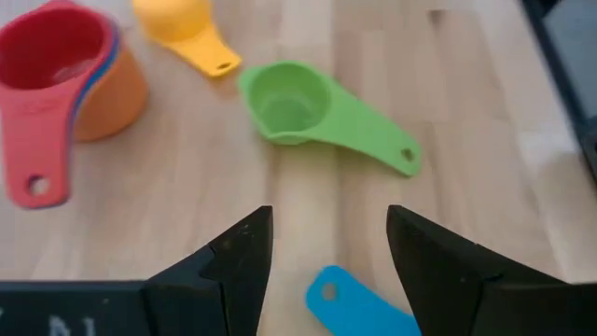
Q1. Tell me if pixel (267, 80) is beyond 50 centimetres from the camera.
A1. No

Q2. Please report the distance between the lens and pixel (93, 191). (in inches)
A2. Approx. 8.1 inches

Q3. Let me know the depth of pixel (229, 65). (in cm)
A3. Approx. 24.4 centimetres

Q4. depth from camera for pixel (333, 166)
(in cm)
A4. Approx. 21.6 centimetres

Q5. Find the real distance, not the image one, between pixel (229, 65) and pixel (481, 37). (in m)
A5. Approx. 0.231 metres

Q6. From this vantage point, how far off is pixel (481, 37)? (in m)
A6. Approx. 0.277 metres

